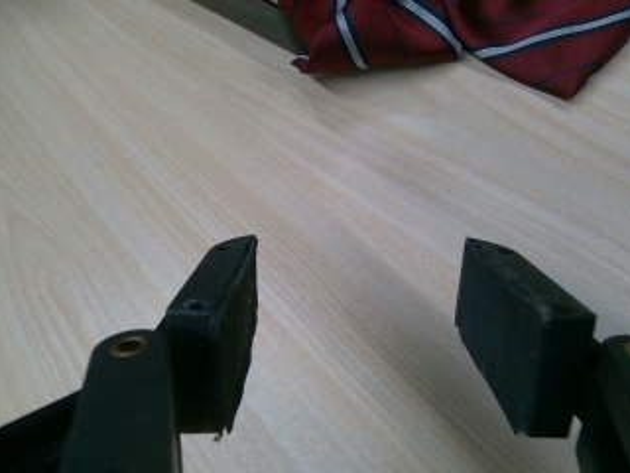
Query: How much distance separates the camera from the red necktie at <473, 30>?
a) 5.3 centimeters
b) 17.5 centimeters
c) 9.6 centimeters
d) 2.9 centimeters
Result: b) 17.5 centimeters
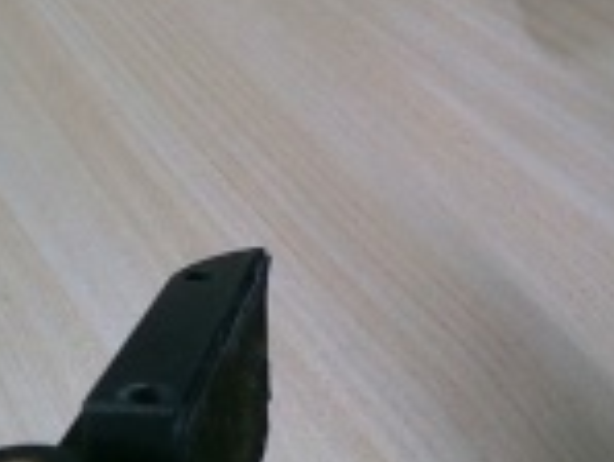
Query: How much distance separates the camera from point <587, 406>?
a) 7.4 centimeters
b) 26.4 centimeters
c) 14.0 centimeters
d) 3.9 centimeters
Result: c) 14.0 centimeters
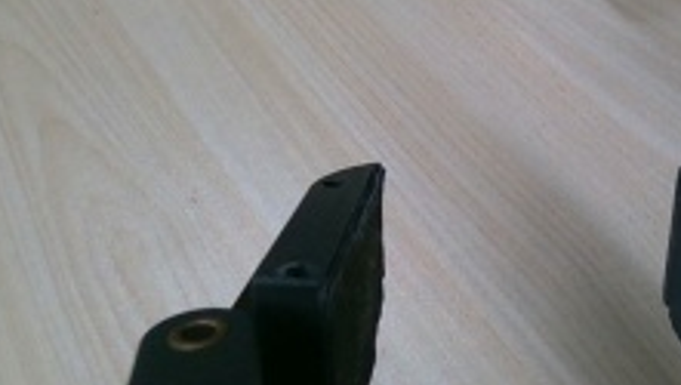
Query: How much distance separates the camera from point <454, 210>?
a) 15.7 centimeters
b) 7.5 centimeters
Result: a) 15.7 centimeters
